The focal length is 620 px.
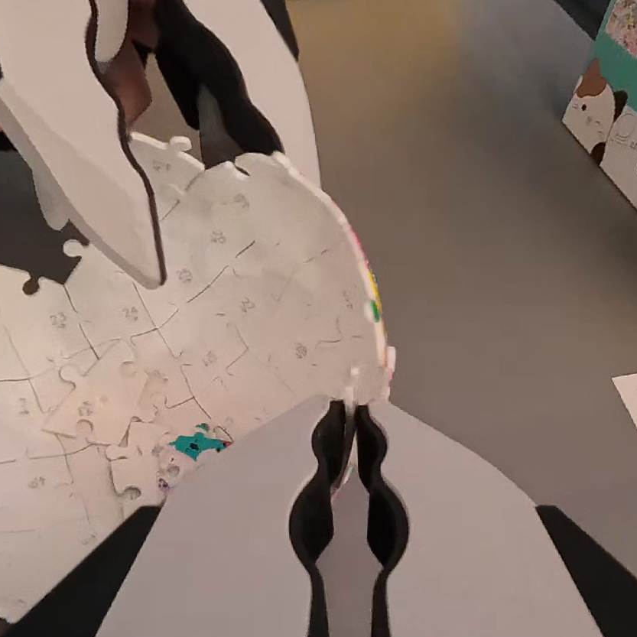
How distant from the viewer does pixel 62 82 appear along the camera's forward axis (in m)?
0.17

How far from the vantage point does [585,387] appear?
0.26 m

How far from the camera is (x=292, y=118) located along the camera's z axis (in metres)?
0.20

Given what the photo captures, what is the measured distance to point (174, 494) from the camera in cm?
9.7

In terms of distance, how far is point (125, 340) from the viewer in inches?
8.08

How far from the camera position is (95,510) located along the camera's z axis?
0.584 feet

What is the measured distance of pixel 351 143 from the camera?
370 mm

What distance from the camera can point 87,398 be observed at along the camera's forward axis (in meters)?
0.20

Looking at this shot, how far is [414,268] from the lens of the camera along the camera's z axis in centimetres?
30.6

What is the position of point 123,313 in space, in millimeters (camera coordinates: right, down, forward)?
(-62, 1, 205)
